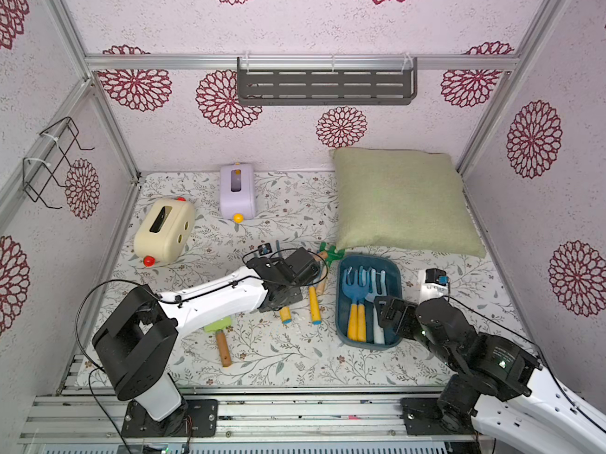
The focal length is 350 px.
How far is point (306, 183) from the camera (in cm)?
121.6
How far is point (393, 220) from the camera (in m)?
0.956
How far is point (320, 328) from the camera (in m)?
0.886
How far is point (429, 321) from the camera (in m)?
0.555
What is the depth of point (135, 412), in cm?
76.1
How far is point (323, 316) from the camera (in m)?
0.905
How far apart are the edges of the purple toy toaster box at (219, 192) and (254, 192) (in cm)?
11.0
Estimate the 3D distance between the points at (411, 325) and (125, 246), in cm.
83.4
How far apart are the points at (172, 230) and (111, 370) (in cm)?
53.7
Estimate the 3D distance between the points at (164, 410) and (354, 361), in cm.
44.4
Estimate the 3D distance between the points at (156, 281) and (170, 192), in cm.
34.1
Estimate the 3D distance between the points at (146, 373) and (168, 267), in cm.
57.8
